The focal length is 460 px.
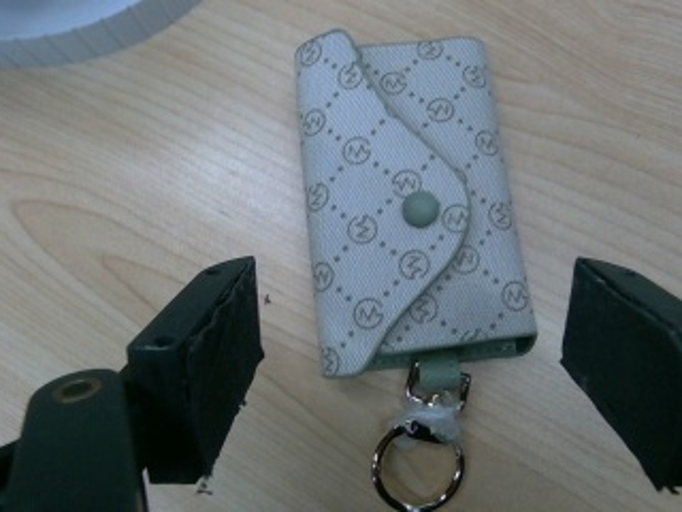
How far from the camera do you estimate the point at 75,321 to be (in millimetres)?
160

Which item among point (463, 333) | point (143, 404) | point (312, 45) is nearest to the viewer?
point (143, 404)

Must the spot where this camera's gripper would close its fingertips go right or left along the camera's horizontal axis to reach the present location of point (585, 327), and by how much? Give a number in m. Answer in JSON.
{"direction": "right", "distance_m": 0.031}

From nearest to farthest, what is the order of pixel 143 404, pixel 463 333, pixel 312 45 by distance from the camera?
pixel 143 404 < pixel 463 333 < pixel 312 45

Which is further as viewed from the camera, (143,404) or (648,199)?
(648,199)

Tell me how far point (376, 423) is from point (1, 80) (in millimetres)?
185

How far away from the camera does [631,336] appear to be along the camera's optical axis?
2.90 inches

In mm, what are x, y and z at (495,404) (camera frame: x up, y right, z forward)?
(-47, 49, 142)

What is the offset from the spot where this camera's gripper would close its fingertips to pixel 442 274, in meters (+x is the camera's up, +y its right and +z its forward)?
(0.001, 0.013, 0.019)

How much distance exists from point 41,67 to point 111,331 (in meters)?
0.105

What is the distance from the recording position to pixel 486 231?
0.436ft

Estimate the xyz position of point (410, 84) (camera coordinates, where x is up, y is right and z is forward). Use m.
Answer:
(0.055, 0.022, 0.147)

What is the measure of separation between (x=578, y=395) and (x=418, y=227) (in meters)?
0.075

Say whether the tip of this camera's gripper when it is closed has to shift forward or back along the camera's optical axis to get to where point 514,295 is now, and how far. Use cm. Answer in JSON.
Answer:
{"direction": "forward", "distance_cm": 1.8}

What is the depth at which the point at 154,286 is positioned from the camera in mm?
160

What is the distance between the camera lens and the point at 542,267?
0.493 feet

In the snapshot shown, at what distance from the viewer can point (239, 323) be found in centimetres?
8.9

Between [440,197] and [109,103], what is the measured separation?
0.128 metres

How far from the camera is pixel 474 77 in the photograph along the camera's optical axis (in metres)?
0.148

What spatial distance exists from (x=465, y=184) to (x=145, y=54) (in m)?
0.131

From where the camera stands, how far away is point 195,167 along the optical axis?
0.549 ft

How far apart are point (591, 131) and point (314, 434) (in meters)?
0.140

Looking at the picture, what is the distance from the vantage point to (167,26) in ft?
0.588

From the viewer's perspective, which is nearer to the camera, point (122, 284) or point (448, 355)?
point (448, 355)

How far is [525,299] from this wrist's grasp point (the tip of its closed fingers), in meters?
0.042

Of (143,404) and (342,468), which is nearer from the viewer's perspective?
(143,404)

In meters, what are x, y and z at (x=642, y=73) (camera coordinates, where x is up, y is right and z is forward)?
(0.067, 0.111, 0.161)
